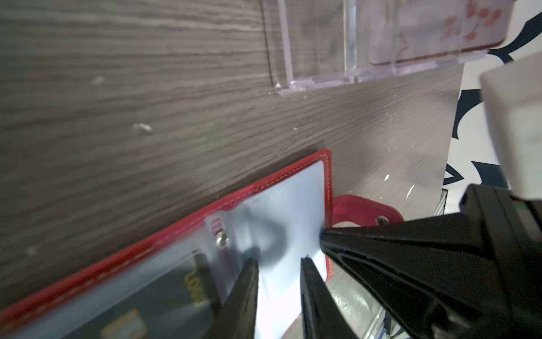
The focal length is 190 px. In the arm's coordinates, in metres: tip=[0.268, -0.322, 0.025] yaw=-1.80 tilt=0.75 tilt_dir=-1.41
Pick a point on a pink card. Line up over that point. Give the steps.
Pink card: pixel (461, 27)
Spot straight below the gripper: (265, 265)
Offset right in the image ≈ 0.069 m
Offset up in the image ≈ 0.106 m
Image right, in the arm's axes = (cos(yaw), sin(yaw)) = (cos(-1.80), sin(-1.80)) = (-0.227, -0.974)
Image up, in the arm's axes = (-sin(yaw), cos(yaw)) = (0.974, -0.227)
Move = offset right × image right + offset up × image up = 0.069 × (-0.227, -0.974) + 0.106 × (0.974, -0.227) = (0.088, -0.091) m
Target = tip + move = (0.268, -0.322) + (0.088, -0.091) = (0.356, -0.413) m
Distance to move = √(0.088² + (-0.091)²) = 0.127 m
Already lined up (within 0.02 m)? 0.127 ≥ 0.02, so no
